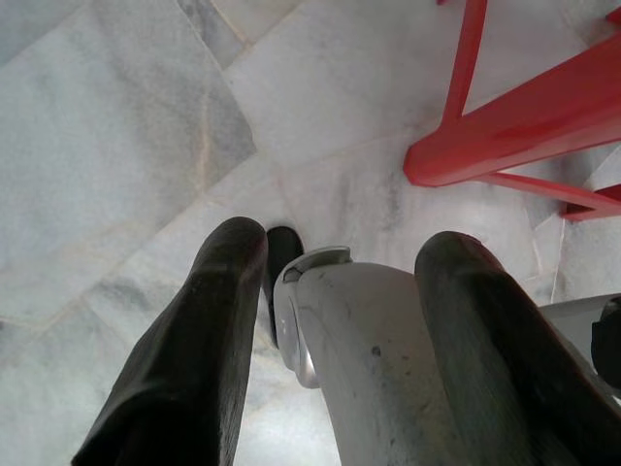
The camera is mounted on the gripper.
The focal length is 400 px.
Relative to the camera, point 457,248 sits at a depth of 4 inches.
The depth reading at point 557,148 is 14 inches.
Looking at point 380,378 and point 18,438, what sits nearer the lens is point 380,378.
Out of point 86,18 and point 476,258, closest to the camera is point 476,258.
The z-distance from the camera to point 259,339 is 25 inches.
